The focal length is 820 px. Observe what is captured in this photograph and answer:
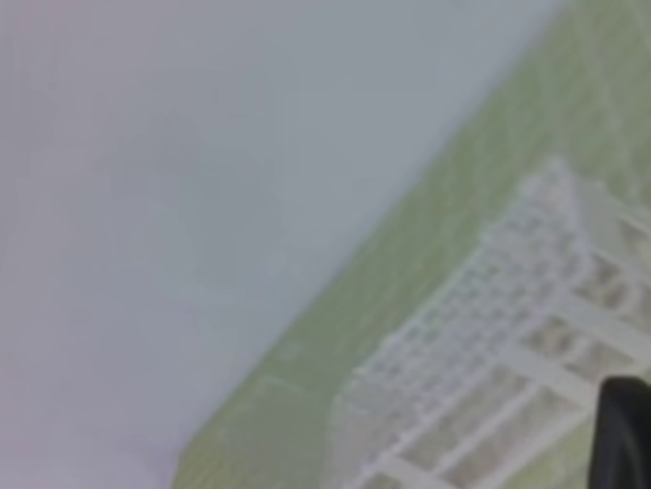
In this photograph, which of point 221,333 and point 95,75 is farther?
point 221,333

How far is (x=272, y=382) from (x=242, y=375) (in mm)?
145

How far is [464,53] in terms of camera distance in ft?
2.616

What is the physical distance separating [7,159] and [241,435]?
0.424 meters

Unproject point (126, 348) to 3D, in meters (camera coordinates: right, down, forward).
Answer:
(-0.275, 0.144, 1.141)

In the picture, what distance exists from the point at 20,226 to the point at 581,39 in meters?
0.687

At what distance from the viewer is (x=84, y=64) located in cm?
85.8

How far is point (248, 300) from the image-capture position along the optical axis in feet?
3.430

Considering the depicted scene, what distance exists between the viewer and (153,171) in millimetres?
932

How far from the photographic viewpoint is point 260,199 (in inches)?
36.93

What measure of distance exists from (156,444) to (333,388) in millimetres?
572

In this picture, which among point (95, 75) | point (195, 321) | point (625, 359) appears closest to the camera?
point (625, 359)

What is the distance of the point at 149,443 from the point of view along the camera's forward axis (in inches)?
50.37

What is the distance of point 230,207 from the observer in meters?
0.951

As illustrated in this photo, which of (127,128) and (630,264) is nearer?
(630,264)

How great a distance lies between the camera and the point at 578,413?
0.434 meters

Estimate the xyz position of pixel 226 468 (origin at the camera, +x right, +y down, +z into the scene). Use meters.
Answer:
(-0.121, 0.273, 1.002)

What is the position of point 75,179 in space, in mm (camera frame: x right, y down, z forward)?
(-289, -75, 960)

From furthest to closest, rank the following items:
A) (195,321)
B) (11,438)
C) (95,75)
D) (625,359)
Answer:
(11,438), (195,321), (95,75), (625,359)

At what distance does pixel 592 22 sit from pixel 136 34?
0.432 m

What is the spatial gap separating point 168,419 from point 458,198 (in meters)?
0.661

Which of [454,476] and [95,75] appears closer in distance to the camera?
[454,476]

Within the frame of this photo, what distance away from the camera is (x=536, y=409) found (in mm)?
450
